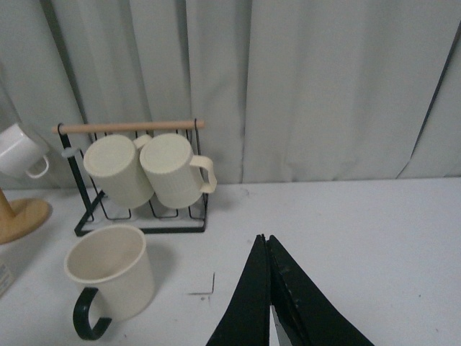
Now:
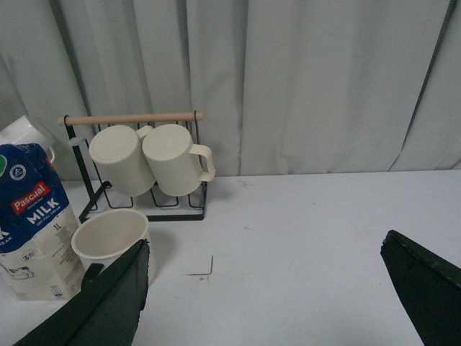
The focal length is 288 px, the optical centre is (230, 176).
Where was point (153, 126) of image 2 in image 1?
[152, 135]
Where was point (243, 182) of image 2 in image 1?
[246, 191]
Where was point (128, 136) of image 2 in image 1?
[125, 147]
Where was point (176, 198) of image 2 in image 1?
[176, 210]
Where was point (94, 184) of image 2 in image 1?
[90, 194]
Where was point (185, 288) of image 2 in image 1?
[185, 309]
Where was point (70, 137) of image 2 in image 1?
[65, 147]
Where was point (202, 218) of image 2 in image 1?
[203, 230]
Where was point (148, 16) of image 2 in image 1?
[146, 19]
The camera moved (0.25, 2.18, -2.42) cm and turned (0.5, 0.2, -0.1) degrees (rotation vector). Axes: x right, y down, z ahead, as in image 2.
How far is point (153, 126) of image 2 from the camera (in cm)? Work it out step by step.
Same point in image 1: (152, 135)
Lens distortion: small
With the camera's turn undone = (152, 135) rotated by (-0.5, -0.2, 0.1) degrees = (151, 137)
Disparity in y = 137 - 126 = 11 px
Pixels from centre = 137 - 176 = -39 px
Depth = (focal length × move down - pixels from centre × move ahead) / disparity = (288 × 2.18 - (-39) × (-2.42)) / 11 = (627.84 - 94.38) / 11 = 533.46 / 11 = 48.5 cm
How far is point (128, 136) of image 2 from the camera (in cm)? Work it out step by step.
Same point in image 1: (125, 147)
Lens distortion: small
With the camera's turn undone = (125, 147) rotated by (-0.5, -0.2, 0.1) degrees = (124, 149)
Disparity in y = 149 - 136 = 13 px
Pixels from centre = 149 - 176 = -27 px
Depth = (focal length × move down - pixels from centre × move ahead) / disparity = (288 × 2.18 - (-27) × (-2.42)) / 13 = (627.84 - 65.34) / 13 = 562.5 / 13 = 43.3 cm
